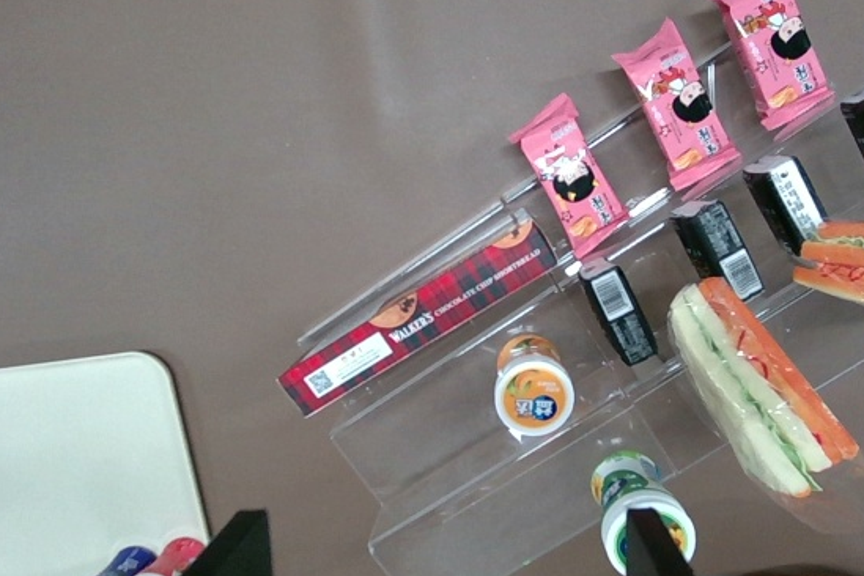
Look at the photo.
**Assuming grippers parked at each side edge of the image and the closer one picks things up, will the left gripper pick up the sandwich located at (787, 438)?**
no

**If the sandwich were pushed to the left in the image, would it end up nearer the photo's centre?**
yes

